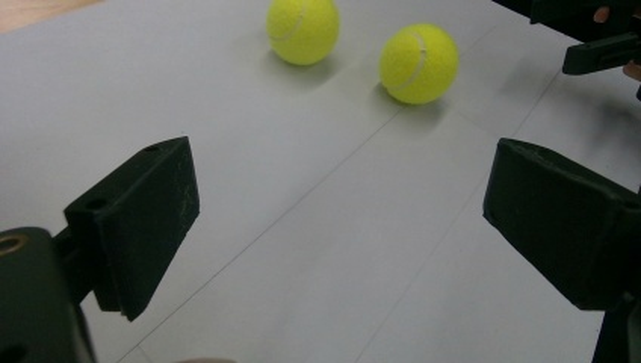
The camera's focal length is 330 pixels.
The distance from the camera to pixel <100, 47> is 29.2 centimeters.
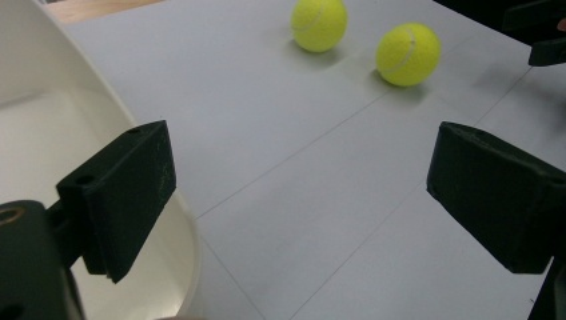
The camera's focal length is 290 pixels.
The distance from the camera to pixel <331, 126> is 28.6 centimeters.
